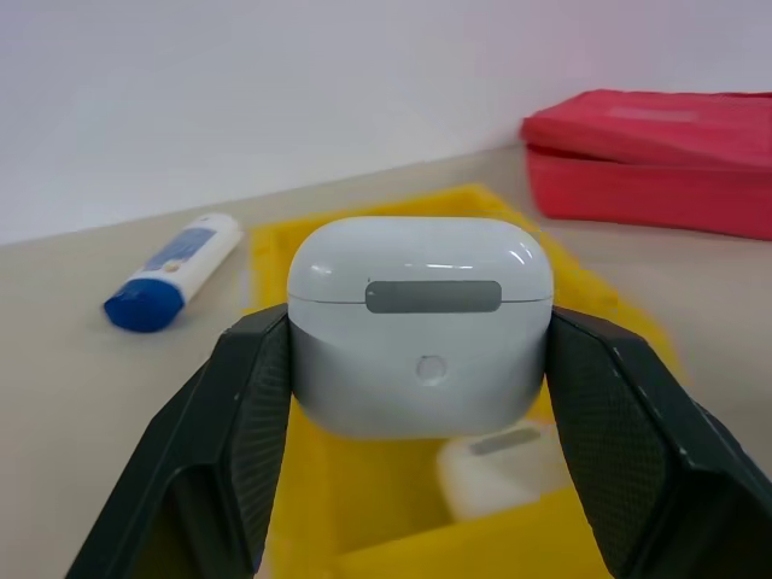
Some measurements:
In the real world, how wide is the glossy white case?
Somewhere near 1.9 in.
